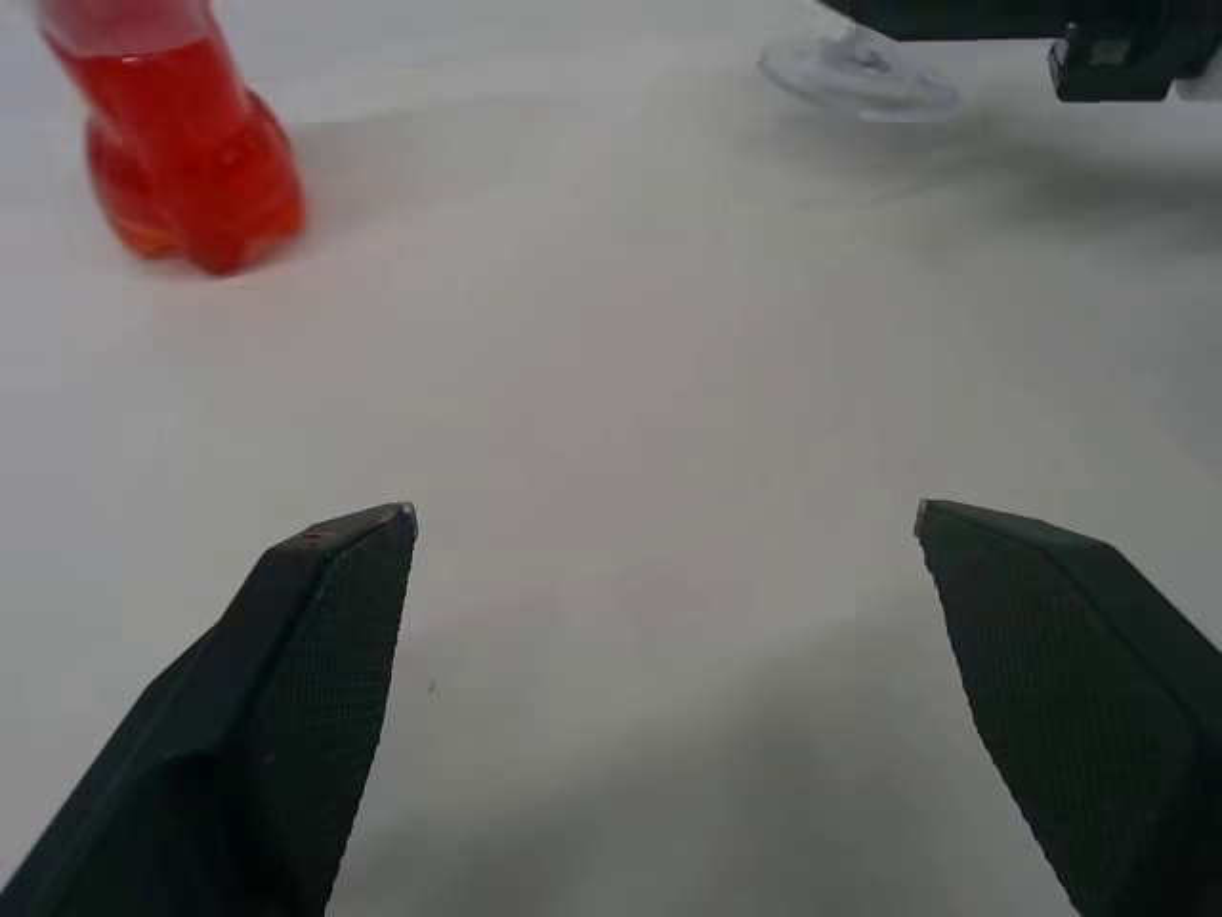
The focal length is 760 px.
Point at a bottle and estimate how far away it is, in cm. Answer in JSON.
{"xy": [170, 142], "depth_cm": 19.8}
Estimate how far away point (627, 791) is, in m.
0.12
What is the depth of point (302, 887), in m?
0.07
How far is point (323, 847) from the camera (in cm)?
7.0
